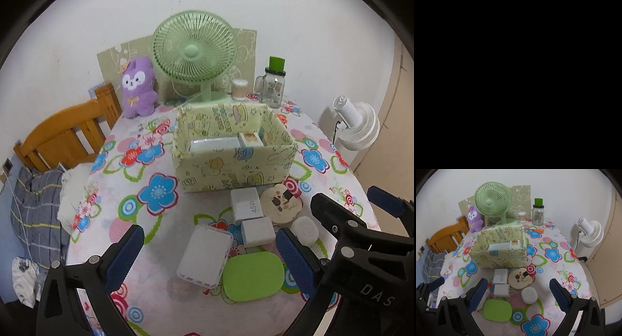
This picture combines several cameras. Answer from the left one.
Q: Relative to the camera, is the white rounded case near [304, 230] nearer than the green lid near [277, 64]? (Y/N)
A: Y
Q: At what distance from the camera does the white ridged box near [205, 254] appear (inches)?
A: 7.8 inches or so.
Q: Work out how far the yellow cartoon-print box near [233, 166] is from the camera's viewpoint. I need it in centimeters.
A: Estimated at 23.5 centimeters.
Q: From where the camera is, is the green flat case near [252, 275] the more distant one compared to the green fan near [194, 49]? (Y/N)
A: N
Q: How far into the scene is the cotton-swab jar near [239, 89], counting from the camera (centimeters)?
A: 49.4 centimeters.
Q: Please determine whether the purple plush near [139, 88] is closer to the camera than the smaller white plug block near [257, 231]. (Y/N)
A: N
